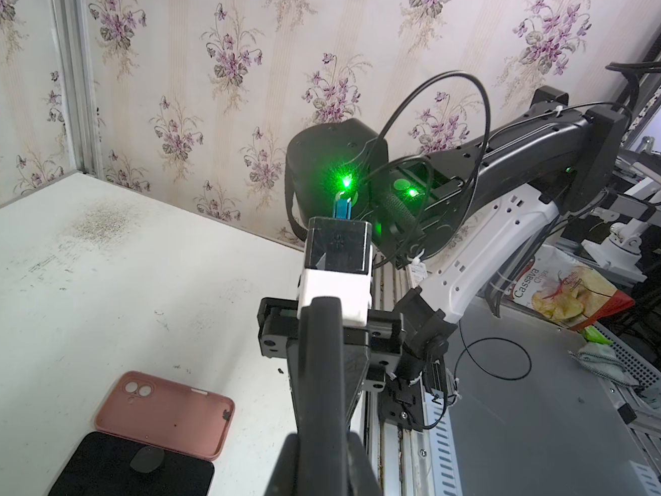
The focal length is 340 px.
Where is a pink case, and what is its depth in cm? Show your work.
Position in the image: (167, 410)
Opposite edges: (105, 397), (228, 432)
Size in pixels = sqrt((228 - 105)^2 + (432 - 397)^2) = 128 px
Actual size ≈ 15.4 cm
Depth = focal length * actual size / size in pixels = 340 * 15.4 / 128 = 40.9 cm
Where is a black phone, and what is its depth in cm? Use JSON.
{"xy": [132, 483], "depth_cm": 35.5}
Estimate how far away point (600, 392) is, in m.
0.683
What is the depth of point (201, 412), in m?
0.434
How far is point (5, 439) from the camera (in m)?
0.359
